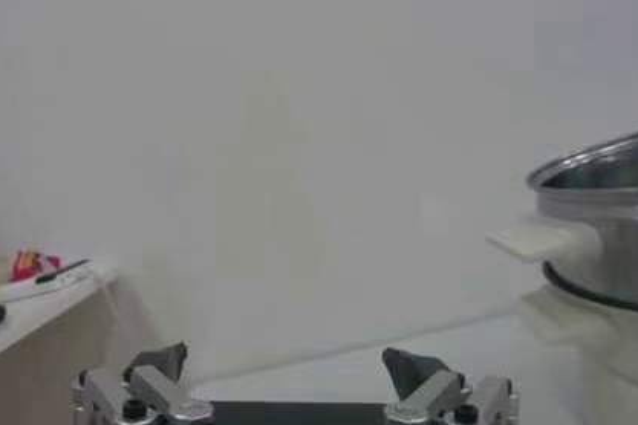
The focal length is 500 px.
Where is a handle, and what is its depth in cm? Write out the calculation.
Location: (542, 240)
Endpoints: (487, 238), (598, 238)
Size in the image = 598 − 487 = 111 px
Physical size ≈ 7.8 cm
Distance = focal length × physical size ÷ size in the image = 500 × 7.8 ÷ 111 = 35.1 cm
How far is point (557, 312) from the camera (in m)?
0.352
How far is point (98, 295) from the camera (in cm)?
75.0
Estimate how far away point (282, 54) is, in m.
0.649
